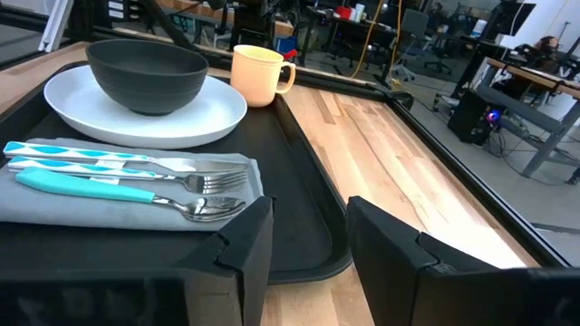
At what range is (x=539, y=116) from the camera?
2.559 metres

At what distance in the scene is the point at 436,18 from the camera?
393.8cm

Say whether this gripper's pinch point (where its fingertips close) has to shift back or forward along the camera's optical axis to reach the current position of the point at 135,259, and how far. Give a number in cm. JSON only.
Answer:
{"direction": "forward", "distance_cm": 11.5}

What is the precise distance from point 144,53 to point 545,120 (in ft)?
10.546

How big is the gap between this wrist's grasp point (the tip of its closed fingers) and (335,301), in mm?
163

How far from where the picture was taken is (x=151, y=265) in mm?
224

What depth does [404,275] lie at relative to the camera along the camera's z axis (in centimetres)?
6.3

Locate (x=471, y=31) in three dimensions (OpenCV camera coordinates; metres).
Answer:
(2.337, -1.684, 3.725)

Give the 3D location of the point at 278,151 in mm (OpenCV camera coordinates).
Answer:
(-15, -15, 421)

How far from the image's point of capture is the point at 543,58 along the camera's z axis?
2903 millimetres

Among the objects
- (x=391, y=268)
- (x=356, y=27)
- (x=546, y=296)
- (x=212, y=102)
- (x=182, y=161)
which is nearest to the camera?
(x=546, y=296)

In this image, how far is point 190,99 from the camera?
1.361 feet

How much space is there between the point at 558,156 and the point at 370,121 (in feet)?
10.591

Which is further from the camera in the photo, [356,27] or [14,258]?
[356,27]

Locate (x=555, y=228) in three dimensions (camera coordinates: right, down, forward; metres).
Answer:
(1.834, 0.456, 1.998)

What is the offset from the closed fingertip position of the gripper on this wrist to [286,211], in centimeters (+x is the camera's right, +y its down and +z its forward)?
(-1.3, 3.4, 20.9)

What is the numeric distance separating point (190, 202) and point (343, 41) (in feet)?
12.480

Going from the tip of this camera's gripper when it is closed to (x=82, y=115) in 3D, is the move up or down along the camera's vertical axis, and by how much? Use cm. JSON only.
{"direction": "up", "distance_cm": 7.7}

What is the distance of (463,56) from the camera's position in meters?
4.174

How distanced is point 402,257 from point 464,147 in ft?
10.707

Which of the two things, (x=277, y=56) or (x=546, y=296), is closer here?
(x=546, y=296)

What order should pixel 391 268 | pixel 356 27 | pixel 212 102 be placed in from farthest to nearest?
pixel 356 27 > pixel 212 102 > pixel 391 268

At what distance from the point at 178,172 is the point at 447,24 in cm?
465.5

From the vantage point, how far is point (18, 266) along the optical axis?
20.2 centimetres

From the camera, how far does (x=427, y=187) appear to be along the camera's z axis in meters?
0.438

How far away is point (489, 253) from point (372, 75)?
3.932 metres

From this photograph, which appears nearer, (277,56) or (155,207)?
(155,207)
